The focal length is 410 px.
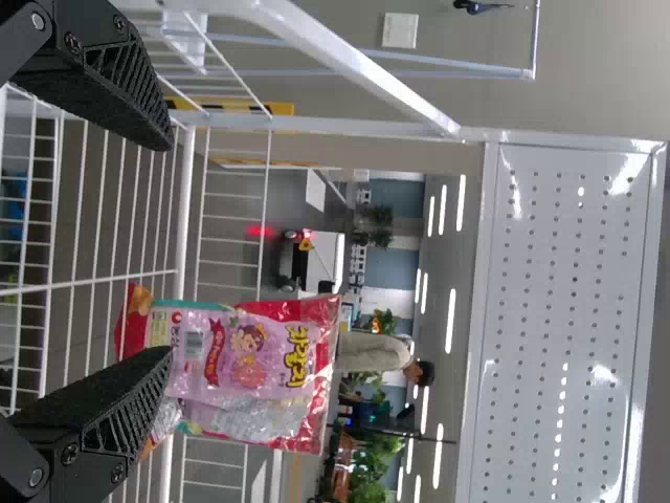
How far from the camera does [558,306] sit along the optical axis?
44.8 cm

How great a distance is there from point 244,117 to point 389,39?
3.890ft

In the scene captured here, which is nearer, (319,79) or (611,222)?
(611,222)

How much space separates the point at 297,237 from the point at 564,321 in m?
4.499

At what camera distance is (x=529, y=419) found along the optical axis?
0.452 m

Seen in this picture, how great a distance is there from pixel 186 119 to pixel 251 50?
1195mm

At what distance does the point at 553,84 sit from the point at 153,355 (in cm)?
160.2

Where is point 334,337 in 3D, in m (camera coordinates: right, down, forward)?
(0.000, 0.101, 0.461)

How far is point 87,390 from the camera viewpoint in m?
0.132

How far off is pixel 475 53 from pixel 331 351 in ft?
4.417

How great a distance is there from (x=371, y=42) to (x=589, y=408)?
4.527ft

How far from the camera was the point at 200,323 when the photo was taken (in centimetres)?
39.7

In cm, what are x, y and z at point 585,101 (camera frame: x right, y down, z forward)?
(85.6, -49.8, 138.6)

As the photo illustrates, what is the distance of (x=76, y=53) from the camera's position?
0.108 meters

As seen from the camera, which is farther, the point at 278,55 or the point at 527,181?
the point at 278,55

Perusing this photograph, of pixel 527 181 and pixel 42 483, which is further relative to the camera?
pixel 527 181

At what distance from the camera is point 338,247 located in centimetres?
478.8

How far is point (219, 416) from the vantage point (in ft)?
1.345

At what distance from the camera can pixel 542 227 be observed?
449mm

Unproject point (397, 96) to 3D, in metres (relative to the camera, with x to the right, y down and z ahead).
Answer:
(0.054, -0.128, 0.350)

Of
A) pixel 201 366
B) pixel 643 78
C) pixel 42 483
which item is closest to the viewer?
pixel 42 483

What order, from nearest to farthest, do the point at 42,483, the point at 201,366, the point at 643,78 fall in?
the point at 42,483, the point at 201,366, the point at 643,78

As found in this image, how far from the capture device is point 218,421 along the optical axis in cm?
41.2
